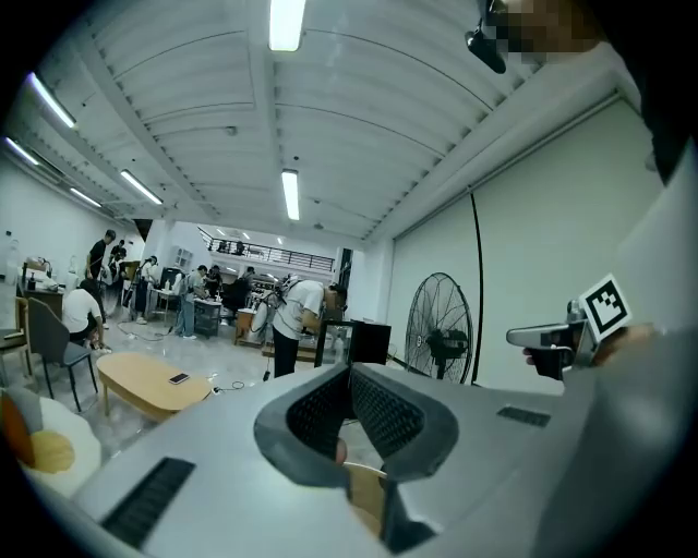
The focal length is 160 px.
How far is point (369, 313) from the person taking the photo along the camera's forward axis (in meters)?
3.242

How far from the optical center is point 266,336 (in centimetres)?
343.1

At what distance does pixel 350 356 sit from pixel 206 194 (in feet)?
12.793

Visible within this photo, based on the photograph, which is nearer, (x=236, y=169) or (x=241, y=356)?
(x=236, y=169)

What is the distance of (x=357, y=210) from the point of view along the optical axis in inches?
112.27

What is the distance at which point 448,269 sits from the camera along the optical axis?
1689 millimetres

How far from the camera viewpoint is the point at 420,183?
6.219 ft

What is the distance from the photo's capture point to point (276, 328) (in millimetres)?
1430

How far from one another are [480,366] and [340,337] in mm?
1300

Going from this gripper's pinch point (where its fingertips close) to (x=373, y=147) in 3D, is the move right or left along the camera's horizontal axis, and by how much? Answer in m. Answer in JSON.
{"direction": "right", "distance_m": 0.282}

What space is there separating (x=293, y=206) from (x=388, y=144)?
1.561 metres

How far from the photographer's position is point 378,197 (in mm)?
2401

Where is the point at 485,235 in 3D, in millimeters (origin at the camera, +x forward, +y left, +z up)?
(1253, -1301, 414)

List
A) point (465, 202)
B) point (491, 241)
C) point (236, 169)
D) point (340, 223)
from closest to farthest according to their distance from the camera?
point (491, 241) → point (465, 202) → point (236, 169) → point (340, 223)

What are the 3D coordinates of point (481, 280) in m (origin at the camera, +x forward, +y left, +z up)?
(1.262, -1.225, -0.007)

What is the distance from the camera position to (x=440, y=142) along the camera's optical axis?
4.176 ft

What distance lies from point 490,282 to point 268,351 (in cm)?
351.0

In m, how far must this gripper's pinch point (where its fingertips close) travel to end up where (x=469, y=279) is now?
1.758

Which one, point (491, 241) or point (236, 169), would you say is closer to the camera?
point (491, 241)

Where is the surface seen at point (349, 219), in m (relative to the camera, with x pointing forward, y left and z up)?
(3.191, -0.044, 1.213)

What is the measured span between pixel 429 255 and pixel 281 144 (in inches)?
91.22

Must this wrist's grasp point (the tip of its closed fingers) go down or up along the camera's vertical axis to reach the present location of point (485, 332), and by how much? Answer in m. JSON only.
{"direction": "down", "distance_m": 0.408}

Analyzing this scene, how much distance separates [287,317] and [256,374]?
142.0 centimetres

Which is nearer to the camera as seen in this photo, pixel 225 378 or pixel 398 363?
pixel 225 378

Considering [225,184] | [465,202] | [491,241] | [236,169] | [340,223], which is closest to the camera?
[491,241]

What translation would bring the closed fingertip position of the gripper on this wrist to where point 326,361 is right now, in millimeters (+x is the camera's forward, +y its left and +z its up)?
(1230, 188, -657)

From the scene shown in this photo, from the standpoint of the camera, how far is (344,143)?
1516mm
